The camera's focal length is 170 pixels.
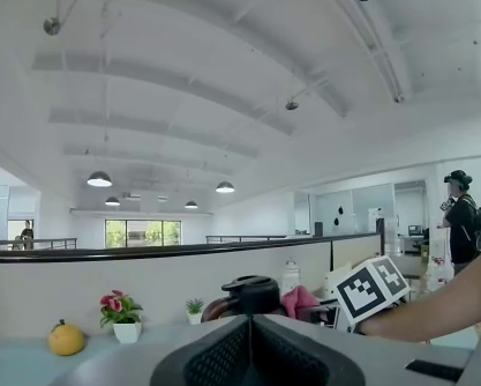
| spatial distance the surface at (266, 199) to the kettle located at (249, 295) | 5.0 m. |
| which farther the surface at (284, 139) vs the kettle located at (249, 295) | The surface at (284, 139). |
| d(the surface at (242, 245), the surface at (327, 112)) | 3.9 m. |
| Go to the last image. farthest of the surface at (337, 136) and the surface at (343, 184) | The surface at (343, 184). |
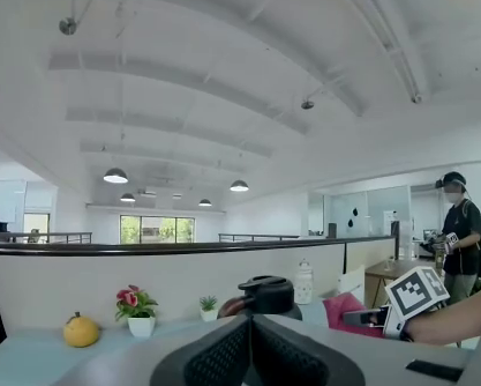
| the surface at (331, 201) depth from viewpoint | 5.3 m. |
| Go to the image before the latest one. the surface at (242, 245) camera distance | 0.7 m. |
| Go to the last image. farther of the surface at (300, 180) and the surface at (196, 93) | The surface at (300, 180). |
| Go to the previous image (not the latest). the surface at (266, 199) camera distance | 5.2 m. |
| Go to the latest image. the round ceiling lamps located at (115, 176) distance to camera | 3.2 m. |
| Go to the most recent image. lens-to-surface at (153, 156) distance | 4.9 m. |
